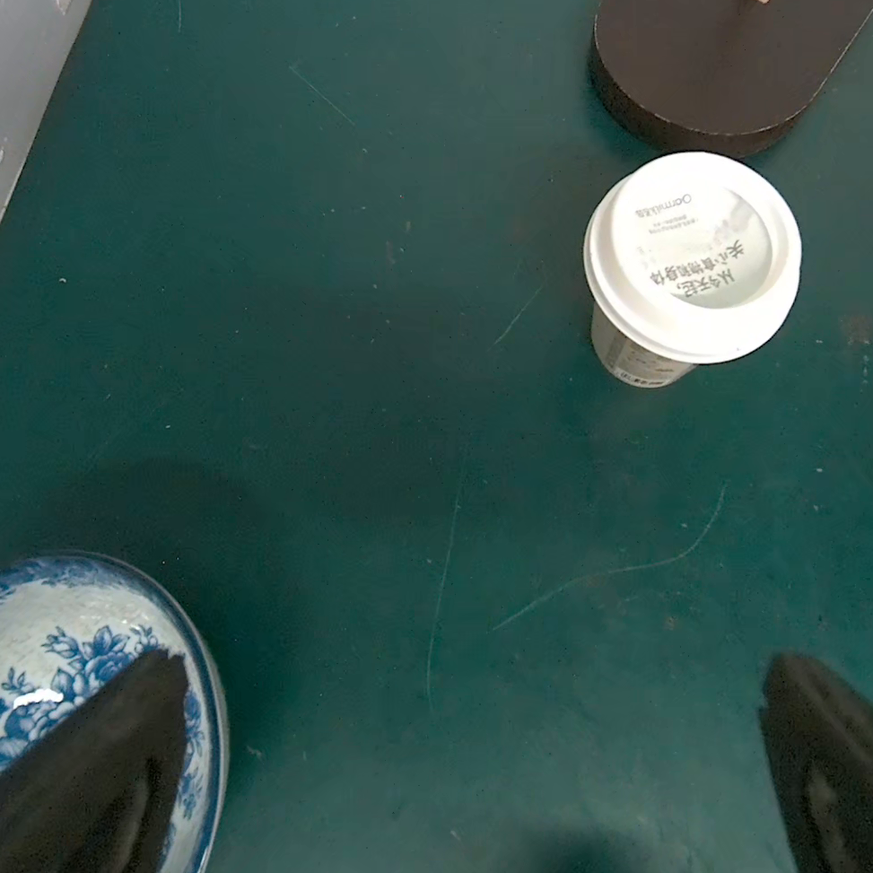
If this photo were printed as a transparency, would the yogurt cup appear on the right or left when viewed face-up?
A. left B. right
B
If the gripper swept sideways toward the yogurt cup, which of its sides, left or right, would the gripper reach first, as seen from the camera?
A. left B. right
A
